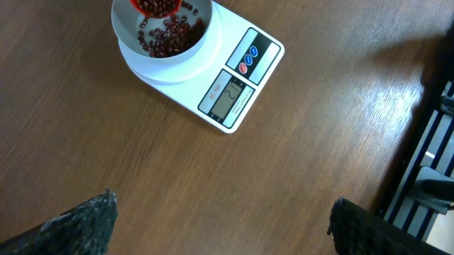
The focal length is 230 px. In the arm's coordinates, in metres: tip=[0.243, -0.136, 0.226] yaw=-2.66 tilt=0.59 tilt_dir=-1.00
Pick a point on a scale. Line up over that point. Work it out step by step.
Scale: pixel (213, 83)
Where the gripper would land: (235, 172)
Error right in the image ≈ -0.030 m
Error up in the image ≈ 0.123 m
Image right, in the arm's axes = (cos(yaw), sin(yaw)) = (cos(-2.66), sin(-2.66)) = (-0.886, -0.463)
Image up, in the arm's axes = (-sin(yaw), cos(yaw)) = (0.463, -0.886)
Move = error right × image right + error up × image up = -0.030 × (-0.886, -0.463) + 0.123 × (0.463, -0.886) = (0.084, -0.095) m
Goal = tip + move = (0.243, -0.136) + (0.084, -0.095) = (0.327, -0.231) m
Distance to move = √(0.084² + (-0.095)²) = 0.127 m
Lined up before moving (within 0.02 m)? 0.127 ≥ 0.02, so no
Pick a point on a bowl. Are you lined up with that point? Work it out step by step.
Bowl: pixel (128, 18)
Where the gripper would land: (235, 172)
Error right in the image ≈ -0.139 m
Error up in the image ≈ 0.199 m
Image right, in the arm's axes = (cos(yaw), sin(yaw)) = (cos(-2.66), sin(-2.66)) = (-0.886, -0.463)
Image up, in the arm's axes = (-sin(yaw), cos(yaw)) = (0.463, -0.886)
Move = error right × image right + error up × image up = -0.139 × (-0.886, -0.463) + 0.199 × (0.463, -0.886) = (0.215, -0.112) m
Goal = tip + move = (0.243, -0.136) + (0.215, -0.112) = (0.458, -0.248) m
Distance to move = √(0.215² + (-0.112)²) = 0.242 m
Lined up (within 0.02 m)? 0.242 ≥ 0.02, so no
